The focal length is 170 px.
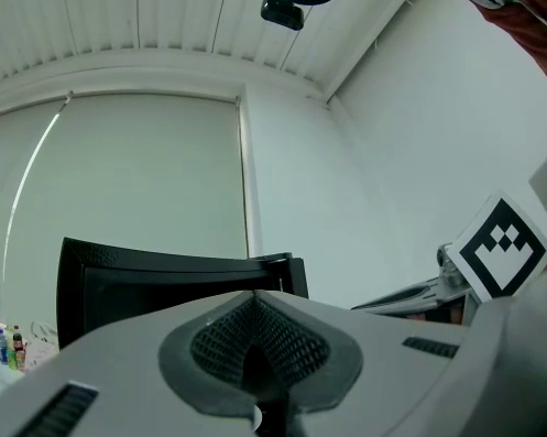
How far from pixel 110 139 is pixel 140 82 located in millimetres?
797

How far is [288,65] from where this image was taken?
4.877 ft

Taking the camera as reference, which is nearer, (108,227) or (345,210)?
(108,227)

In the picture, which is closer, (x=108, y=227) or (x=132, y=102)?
(x=108, y=227)

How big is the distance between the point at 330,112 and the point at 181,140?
1732 millimetres

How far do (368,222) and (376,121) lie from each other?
1.158 metres

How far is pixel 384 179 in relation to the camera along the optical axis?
4.926ft

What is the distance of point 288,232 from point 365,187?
99.8 cm

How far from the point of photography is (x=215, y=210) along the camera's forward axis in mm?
1066

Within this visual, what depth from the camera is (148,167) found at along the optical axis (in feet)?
3.206

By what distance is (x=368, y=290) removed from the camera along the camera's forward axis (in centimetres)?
114.2

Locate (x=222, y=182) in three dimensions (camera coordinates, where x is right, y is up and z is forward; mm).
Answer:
(-367, 266, 1155)

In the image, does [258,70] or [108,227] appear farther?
[258,70]

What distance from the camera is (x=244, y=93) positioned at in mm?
1383

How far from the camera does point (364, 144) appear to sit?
5.519ft

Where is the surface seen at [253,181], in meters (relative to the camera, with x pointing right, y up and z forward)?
(-0.136, 0.263, 1.135)

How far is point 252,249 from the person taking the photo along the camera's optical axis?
103.8 centimetres

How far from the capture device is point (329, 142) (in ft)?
5.006

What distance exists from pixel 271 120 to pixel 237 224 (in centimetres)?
95.3

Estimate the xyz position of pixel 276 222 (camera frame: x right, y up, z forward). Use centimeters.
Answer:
(2.1, -2.7, 102.4)

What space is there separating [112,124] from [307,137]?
1.791 meters
